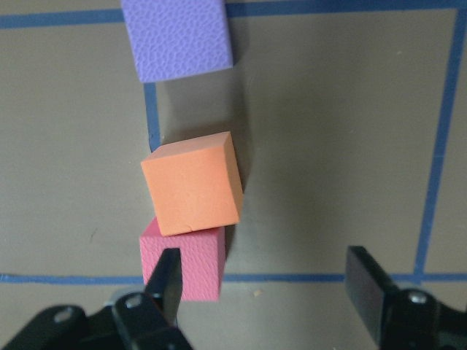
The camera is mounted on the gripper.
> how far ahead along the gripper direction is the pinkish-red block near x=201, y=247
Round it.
9 centimeters
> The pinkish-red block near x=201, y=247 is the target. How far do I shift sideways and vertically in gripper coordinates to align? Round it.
4 centimeters to the left and 4 centimeters down
